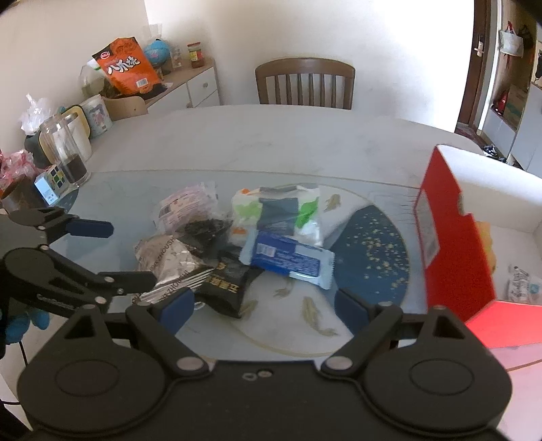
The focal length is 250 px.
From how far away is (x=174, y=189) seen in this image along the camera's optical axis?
396mm

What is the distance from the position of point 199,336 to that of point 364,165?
360 mm

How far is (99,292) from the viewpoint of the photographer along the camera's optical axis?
0.145 metres

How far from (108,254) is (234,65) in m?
1.156

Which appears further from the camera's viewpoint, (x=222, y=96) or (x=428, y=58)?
(x=222, y=96)

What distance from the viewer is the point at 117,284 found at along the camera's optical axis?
0.530 feet

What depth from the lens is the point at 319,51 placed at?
3.068 ft

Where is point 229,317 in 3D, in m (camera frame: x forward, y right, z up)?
(0.245, -0.036, -0.087)

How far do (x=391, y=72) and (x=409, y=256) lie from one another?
3.607 feet

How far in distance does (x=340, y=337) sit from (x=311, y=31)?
3.960 feet

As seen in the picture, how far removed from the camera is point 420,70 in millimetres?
848

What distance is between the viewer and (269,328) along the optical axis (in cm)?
23.3

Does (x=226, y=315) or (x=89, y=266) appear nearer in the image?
(x=226, y=315)

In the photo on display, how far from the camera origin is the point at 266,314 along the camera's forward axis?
0.243m

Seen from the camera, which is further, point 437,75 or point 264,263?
point 437,75

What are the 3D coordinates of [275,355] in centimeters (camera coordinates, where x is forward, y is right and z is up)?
(21.5, 0.9, -11.5)

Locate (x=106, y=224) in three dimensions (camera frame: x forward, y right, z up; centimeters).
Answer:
(23.9, -17.5, 0.8)

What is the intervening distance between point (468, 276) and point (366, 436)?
191 millimetres

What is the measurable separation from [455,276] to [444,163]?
124 millimetres

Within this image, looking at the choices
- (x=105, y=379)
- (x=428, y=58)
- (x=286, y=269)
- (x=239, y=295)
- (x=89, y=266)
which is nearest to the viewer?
(x=105, y=379)

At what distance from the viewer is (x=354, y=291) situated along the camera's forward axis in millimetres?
251

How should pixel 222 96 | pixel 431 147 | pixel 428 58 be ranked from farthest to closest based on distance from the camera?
pixel 222 96
pixel 428 58
pixel 431 147

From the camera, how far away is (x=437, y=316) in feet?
0.236
